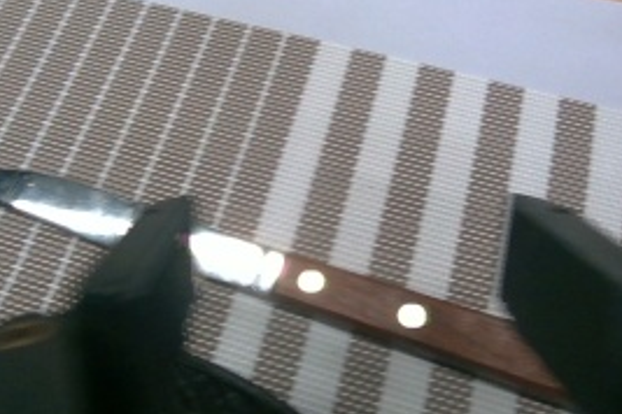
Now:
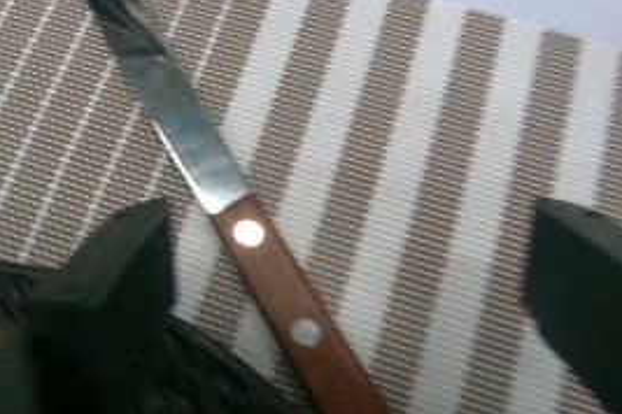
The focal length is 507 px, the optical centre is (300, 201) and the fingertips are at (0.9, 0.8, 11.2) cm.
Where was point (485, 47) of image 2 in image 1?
[508, 115]
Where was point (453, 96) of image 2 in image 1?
[481, 161]
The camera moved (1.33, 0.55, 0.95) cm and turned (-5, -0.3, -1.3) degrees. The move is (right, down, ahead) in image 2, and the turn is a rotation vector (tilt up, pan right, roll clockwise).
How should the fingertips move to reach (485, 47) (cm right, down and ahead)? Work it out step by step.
Same point in image 1: (508, 115)
Lens distortion: small
Corrected for the turn = (508, 115) rotated by (5, 0.3, 1.3) degrees = (517, 73)
Disparity in x = 517 − 485 = 32 px
Pixels from centre = 517 − 300 = 217 px
Depth = (focal length × move right − pixels from centre × move ahead) / disparity = (507 × 1.33 − 217 × 0.95) / 32 = (674.31 − 206.15) / 32 = 468.16 / 32 = 14.6 cm
Right of the camera = (x − centre x) × depth / focal length = (485 − 300) × 14.6 / 507 = 5.3 cm
Down from the camera = (y − centre y) × depth / focal length = (47 − 201) × 14.6 / 507 = -4.4 cm
Offset = (right, down, depth) − fingertips = (5.3, -4.4, 14.6) − (0.9, 0.8, 11.2) = (4.4, -5.2, 3.4) cm
Would the fingertips close on that exact spot? no
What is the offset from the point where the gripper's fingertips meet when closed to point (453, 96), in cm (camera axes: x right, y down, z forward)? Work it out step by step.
Same point in image 1: (481, 161)
Lens distortion: small
Corrected for the turn = (481, 161) rotated by (5, 0.3, 1.3) degrees = (487, 120)
Disparity in x = 487 − 453 = 34 px
Pixels from centre = 487 − 300 = 187 px
Depth = (focal length × move right − pixels from centre × move ahead) / disparity = (507 × 1.33 − 187 × 0.95) / 34 = (674.31 − 177.65) / 34 = 496.66 / 34 = 14.6 cm
Right of the camera = (x − centre x) × depth / focal length = (453 − 300) × 14.6 / 507 = 4.4 cm
Down from the camera = (y − centre y) × depth / focal length = (96 − 201) × 14.6 / 507 = -3.0 cm
Offset = (right, down, depth) − fingertips = (4.4, -3.0, 14.6) − (0.9, 0.8, 11.2) = (3.5, -3.8, 3.4) cm
Would the fingertips close on that exact spot? no
